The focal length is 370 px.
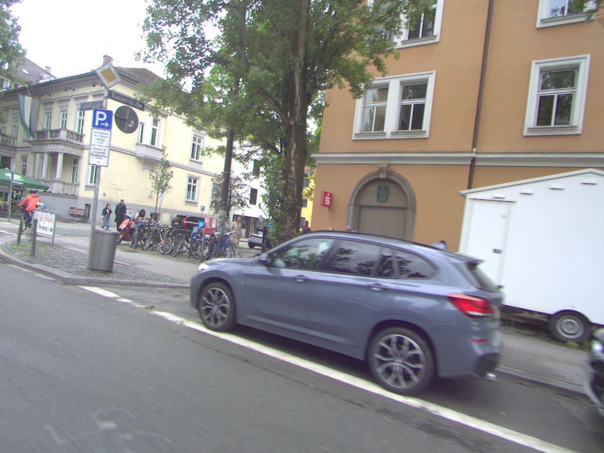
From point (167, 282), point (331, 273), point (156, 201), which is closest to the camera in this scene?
point (331, 273)

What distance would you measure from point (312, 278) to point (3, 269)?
689cm

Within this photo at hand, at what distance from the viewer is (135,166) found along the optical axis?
29.8m

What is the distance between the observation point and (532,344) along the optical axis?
21.2ft

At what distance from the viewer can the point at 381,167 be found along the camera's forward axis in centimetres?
1573

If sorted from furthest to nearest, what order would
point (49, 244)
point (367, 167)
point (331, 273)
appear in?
1. point (367, 167)
2. point (49, 244)
3. point (331, 273)

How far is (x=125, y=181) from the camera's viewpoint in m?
29.1

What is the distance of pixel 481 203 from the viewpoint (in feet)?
25.3

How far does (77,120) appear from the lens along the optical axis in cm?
3062

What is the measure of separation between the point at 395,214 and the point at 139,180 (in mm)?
22200

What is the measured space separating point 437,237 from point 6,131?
140 feet

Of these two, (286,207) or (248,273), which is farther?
(286,207)

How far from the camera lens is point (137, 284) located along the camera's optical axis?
772 cm

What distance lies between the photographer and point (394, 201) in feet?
51.8

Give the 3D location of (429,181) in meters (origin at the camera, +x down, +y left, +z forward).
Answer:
(-1.74, -5.11, 14.94)

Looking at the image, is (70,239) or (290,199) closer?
(290,199)

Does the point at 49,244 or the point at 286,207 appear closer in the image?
the point at 286,207

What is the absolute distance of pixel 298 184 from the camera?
11.0 metres

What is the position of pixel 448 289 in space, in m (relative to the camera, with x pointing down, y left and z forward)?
(0.62, -1.50, 3.78)

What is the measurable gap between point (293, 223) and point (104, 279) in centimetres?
525

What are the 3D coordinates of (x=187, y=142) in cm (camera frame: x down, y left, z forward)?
(-726, 1030, 3383)

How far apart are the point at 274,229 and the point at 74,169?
26.7 metres

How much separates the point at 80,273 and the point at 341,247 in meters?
6.00
